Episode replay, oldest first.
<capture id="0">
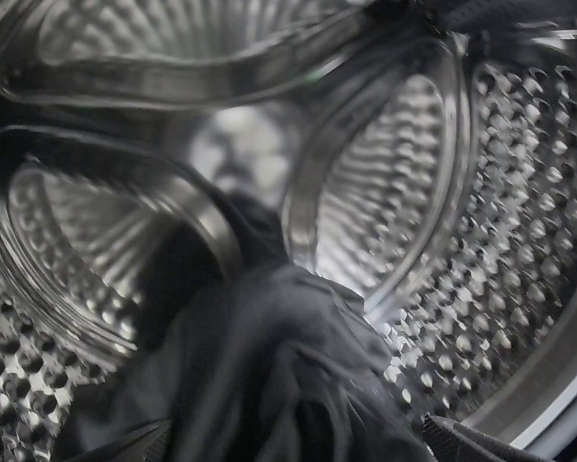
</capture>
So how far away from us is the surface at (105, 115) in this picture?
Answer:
174 mm
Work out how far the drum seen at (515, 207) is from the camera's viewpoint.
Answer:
197 mm
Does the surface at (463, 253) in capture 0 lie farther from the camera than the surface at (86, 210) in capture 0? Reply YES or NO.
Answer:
YES
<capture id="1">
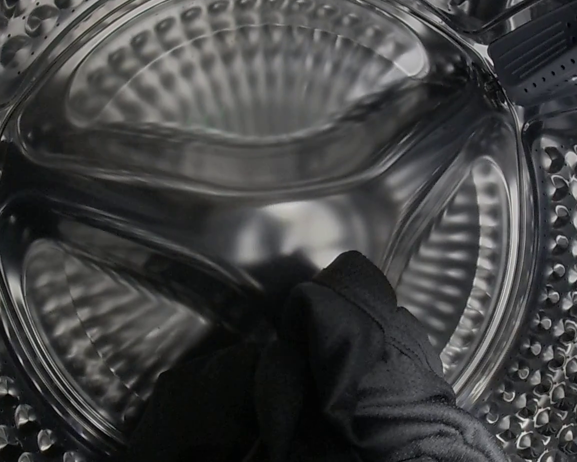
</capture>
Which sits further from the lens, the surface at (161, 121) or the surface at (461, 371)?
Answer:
the surface at (461, 371)
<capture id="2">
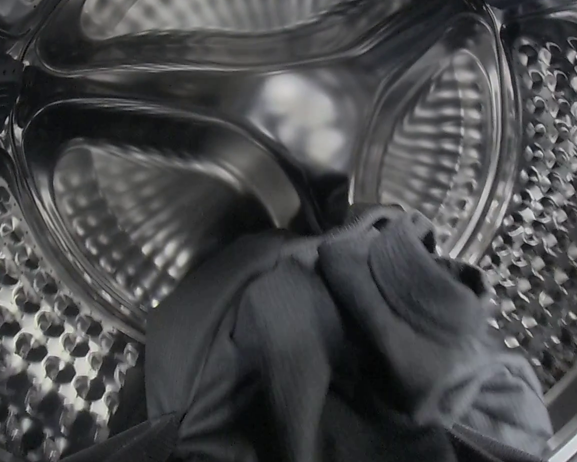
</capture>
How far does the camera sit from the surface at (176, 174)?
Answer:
202 mm
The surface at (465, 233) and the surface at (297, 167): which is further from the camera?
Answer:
the surface at (465, 233)
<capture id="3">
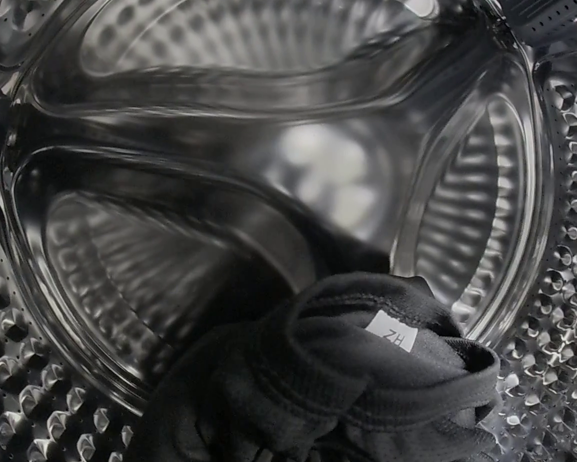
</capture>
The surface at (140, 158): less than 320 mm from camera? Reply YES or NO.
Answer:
YES
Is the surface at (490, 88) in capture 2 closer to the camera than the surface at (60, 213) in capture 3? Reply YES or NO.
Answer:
NO
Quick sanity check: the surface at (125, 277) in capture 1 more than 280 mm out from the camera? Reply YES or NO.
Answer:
NO
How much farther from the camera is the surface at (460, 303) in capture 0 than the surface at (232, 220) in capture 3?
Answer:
56 mm
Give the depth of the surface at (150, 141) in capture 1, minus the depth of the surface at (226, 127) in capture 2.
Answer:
-28 mm
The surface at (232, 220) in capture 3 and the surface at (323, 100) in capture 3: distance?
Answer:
97 mm
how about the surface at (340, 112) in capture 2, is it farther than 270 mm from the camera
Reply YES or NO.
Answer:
NO
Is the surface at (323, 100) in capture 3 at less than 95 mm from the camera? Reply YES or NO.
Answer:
NO
